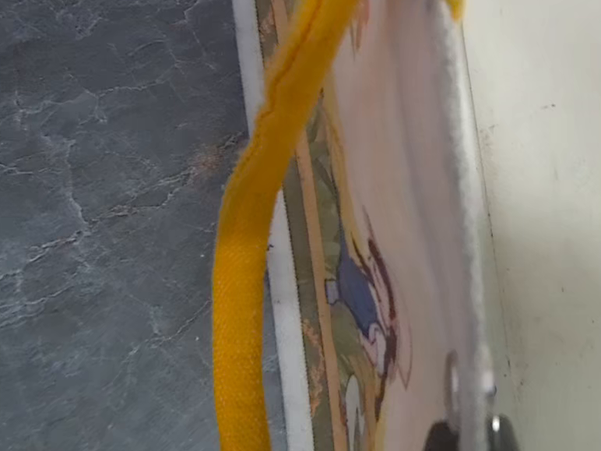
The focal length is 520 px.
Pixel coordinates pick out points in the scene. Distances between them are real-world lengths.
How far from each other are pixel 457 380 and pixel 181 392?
0.803ft

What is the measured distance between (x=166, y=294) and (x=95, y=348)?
0.124 ft

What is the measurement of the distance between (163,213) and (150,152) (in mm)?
31

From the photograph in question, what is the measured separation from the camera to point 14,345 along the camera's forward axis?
0.304 meters

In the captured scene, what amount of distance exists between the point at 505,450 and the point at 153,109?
0.266 meters

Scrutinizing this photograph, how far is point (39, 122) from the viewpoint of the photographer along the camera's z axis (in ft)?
0.996

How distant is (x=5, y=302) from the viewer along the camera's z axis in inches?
11.94

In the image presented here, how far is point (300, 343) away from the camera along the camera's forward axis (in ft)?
0.968

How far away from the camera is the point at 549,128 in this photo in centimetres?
20.9

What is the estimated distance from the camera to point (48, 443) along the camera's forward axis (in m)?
0.305

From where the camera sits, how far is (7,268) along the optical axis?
30.3 centimetres

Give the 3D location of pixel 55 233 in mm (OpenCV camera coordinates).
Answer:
(-113, 1, 304)

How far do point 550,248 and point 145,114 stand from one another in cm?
21.8

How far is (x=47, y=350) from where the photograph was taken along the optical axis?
304 mm

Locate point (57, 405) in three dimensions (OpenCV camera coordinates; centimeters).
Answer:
(-10.8, 7.7, 30.5)

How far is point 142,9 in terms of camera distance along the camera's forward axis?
30.6cm

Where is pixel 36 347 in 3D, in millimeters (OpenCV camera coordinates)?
(-118, 51, 304)
